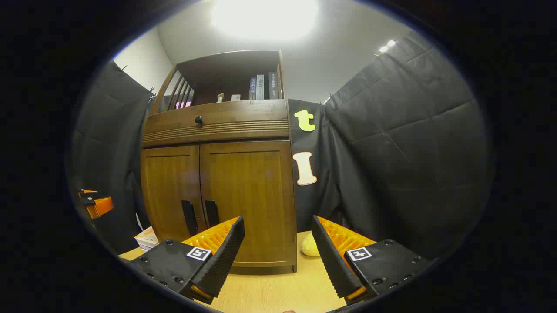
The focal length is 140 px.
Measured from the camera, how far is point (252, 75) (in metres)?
0.66

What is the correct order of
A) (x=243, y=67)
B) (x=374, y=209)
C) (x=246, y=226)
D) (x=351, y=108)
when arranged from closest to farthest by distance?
(x=246, y=226) < (x=243, y=67) < (x=374, y=209) < (x=351, y=108)

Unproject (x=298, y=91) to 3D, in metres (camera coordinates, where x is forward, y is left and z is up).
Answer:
(1.424, -0.222, 0.884)

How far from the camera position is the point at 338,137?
1.20 meters

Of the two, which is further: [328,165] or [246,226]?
[328,165]

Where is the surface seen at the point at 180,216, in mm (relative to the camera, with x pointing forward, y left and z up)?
(340, 327, -214)

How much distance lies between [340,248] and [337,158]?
1.16 m

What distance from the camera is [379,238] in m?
0.62

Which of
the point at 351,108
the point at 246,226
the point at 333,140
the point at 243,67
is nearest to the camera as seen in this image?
the point at 246,226

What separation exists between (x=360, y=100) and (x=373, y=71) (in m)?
0.29

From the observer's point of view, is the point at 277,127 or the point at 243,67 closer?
the point at 277,127

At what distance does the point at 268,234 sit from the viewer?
37.4 cm

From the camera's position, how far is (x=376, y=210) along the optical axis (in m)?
0.72

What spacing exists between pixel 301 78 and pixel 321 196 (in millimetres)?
1397

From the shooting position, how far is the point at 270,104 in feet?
1.39

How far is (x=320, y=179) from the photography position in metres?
1.26

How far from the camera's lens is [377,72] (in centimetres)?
57.1

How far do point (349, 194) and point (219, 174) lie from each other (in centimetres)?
97.9

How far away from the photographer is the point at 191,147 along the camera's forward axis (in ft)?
1.21

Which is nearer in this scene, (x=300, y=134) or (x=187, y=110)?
(x=187, y=110)

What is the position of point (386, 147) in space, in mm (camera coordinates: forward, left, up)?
(628, -615, 82)

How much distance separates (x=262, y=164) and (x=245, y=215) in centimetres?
17.7

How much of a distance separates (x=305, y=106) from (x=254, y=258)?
5.029 ft
